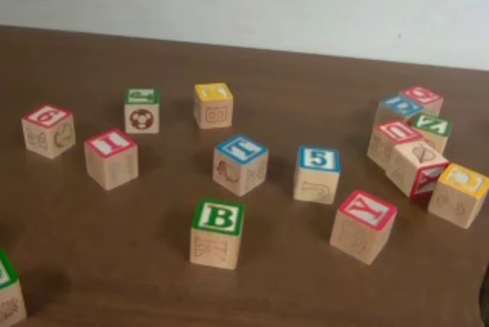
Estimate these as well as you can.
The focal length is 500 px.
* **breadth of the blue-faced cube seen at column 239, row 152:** 4.4 centimeters.
